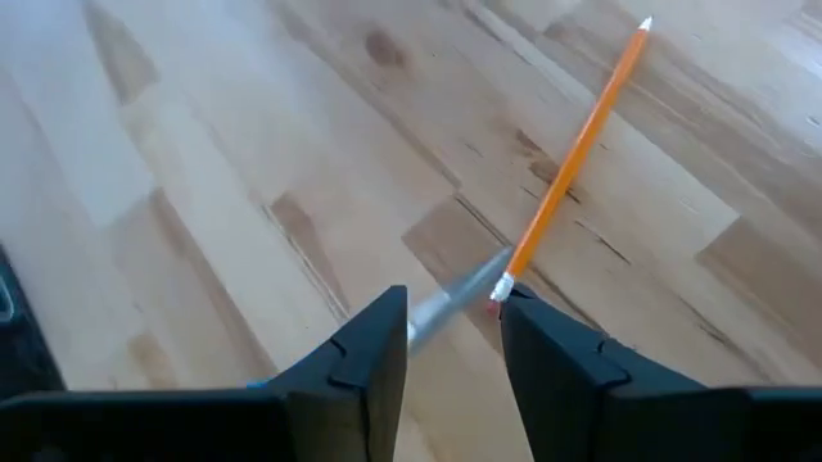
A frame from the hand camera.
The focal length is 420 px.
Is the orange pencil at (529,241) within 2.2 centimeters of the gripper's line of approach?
No
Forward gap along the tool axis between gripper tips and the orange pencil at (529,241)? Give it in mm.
96
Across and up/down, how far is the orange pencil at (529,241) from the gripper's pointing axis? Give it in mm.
right by 43 / down by 21
